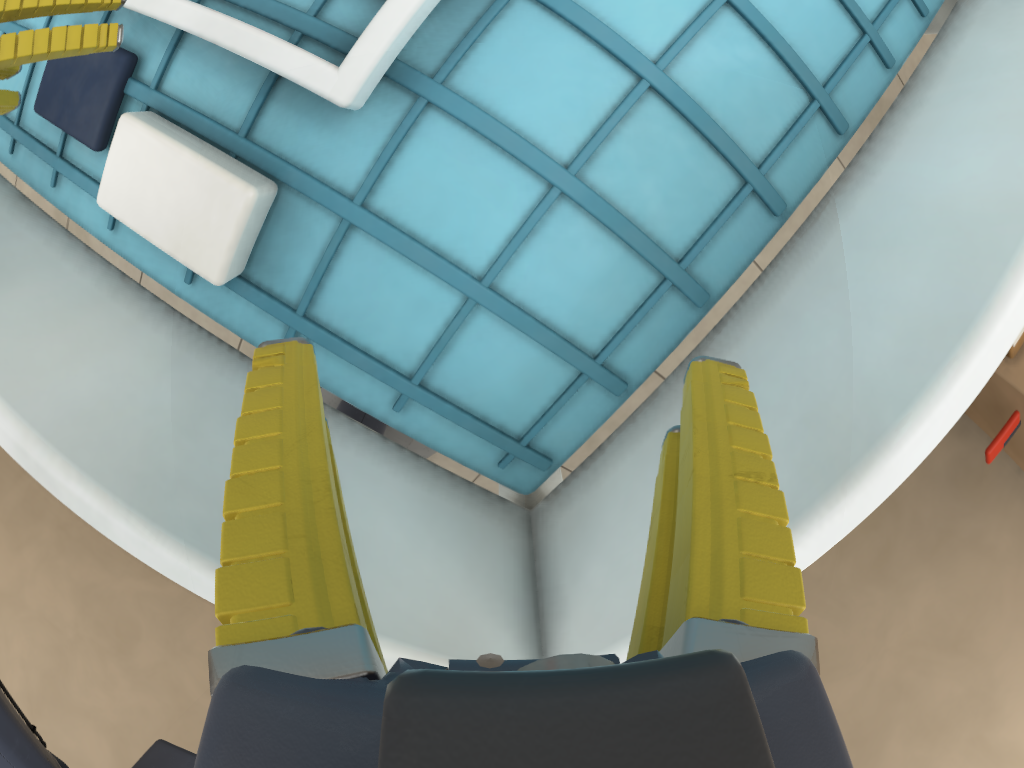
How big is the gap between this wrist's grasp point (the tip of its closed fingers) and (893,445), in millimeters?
226

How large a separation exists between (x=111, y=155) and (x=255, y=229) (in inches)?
6.38

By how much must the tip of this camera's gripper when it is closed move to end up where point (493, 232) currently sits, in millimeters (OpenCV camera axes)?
(-11, -121, 173)

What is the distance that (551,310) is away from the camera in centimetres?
35.4

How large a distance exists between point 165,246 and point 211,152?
0.276 ft

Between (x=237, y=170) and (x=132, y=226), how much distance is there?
0.376 feet

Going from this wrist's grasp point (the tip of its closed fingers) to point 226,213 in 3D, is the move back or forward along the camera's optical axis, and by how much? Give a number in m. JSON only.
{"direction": "forward", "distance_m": 0.108}

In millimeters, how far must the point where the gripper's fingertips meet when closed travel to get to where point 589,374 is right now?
242

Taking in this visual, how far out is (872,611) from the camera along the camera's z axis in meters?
1.199

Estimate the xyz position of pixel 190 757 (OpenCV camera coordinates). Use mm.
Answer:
(-407, 472, 291)

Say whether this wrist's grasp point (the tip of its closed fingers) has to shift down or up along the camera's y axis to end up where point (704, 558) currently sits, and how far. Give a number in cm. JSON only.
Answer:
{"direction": "down", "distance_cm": 2.7}

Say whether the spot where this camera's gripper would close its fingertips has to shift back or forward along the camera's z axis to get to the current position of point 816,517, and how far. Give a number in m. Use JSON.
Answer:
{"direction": "forward", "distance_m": 0.058}

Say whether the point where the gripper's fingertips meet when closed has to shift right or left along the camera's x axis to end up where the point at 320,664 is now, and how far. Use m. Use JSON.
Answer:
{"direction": "left", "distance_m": 0.022}

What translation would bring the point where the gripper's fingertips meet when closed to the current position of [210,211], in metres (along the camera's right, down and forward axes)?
(-0.222, -0.134, 0.106)

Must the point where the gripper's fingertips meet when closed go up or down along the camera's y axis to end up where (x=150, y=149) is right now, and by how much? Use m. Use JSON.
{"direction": "up", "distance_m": 0.187}

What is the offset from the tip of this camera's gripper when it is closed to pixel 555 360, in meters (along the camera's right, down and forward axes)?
(0.041, -0.026, 0.231)

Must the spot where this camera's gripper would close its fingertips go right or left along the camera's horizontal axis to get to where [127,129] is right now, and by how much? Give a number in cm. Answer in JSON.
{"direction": "left", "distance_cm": 30.3}

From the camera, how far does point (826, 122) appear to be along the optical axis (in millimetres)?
262

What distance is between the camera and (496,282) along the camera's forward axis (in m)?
0.340

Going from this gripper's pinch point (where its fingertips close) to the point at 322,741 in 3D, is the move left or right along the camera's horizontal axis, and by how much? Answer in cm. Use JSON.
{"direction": "left", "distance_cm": 1.9}
